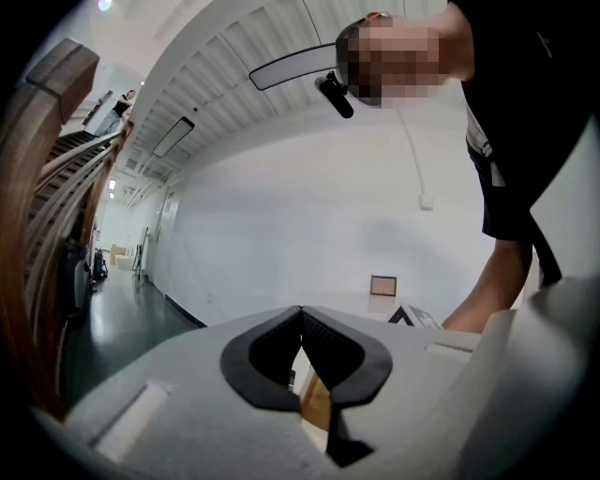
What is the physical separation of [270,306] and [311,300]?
12.97 inches

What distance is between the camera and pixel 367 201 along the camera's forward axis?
2.929 ft

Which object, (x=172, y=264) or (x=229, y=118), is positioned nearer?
(x=229, y=118)

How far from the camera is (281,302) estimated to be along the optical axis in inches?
38.10

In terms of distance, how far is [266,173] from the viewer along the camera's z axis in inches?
50.17

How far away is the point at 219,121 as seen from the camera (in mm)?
1528

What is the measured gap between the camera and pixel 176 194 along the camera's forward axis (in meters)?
2.123

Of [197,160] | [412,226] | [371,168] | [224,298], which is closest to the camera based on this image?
[412,226]

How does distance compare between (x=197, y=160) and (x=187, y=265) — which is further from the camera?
(x=197, y=160)

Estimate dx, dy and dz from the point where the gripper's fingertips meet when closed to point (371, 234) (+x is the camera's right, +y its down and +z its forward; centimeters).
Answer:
(44.3, -7.6, 73.5)

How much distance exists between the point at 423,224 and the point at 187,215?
8.631 ft

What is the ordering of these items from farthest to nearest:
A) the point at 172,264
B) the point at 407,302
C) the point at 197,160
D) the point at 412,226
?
1. the point at 197,160
2. the point at 172,264
3. the point at 412,226
4. the point at 407,302

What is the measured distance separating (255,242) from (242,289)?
419 mm

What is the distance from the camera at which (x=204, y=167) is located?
185.0 cm

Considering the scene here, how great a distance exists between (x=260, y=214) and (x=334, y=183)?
666mm

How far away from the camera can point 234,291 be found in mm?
1145

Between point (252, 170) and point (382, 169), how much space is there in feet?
4.013

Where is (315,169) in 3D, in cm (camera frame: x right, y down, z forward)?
(12.0, -56.9, 109.0)

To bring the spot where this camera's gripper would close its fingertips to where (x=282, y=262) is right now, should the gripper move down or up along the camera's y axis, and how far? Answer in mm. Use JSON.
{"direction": "down", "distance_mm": 122}

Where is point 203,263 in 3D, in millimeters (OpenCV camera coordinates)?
(-1071, 283, 1377)

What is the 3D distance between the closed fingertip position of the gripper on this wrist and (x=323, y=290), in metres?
0.837

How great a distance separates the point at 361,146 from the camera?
982 mm

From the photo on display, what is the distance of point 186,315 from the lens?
1378 mm

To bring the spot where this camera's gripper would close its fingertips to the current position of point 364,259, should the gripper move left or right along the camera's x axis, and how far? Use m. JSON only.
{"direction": "right", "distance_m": 0.387}

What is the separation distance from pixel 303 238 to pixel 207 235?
1156 mm

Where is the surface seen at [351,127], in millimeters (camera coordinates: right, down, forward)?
(456, -1012, 1050)

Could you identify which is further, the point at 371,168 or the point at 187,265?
the point at 187,265
